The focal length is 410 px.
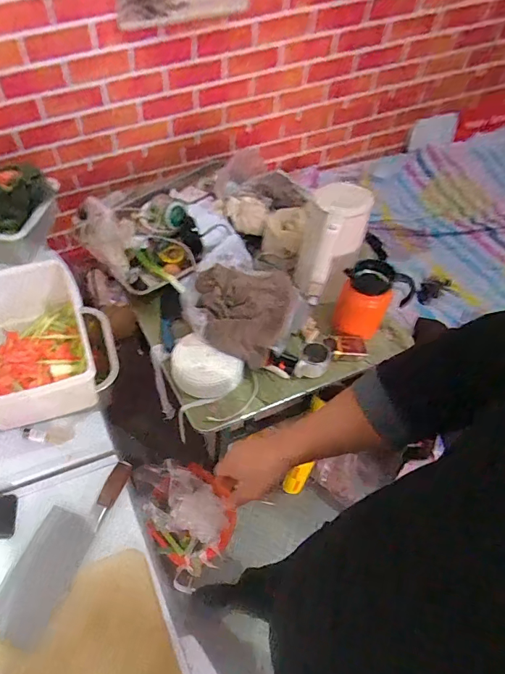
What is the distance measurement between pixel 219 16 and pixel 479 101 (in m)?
1.245

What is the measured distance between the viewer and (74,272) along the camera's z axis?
160.2cm

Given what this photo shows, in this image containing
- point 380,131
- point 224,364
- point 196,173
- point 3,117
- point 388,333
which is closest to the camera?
point 224,364

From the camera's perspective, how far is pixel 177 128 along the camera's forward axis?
1.542 meters

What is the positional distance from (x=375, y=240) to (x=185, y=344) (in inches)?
37.45

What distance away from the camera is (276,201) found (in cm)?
120.0

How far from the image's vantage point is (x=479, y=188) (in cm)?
184.0

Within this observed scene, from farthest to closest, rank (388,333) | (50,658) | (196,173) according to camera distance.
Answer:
(196,173) > (388,333) > (50,658)

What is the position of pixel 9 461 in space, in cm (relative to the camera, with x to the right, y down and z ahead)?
(-43.7, 22.1, 64.8)

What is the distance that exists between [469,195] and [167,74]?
1.147 metres

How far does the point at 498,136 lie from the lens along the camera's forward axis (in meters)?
2.098

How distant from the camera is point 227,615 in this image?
1107 mm

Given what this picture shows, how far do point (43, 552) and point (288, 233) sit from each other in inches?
36.53

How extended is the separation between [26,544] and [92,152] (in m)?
1.301

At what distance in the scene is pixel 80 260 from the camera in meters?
1.581

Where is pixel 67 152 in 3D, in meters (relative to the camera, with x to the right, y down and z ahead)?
(-0.621, -0.571, 1.446)

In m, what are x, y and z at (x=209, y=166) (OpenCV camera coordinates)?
(-0.185, -0.586, 1.702)

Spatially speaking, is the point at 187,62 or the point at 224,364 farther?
the point at 187,62

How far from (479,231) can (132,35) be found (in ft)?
4.231

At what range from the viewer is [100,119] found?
141.6cm

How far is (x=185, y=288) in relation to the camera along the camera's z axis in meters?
1.069

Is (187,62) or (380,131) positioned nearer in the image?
(187,62)
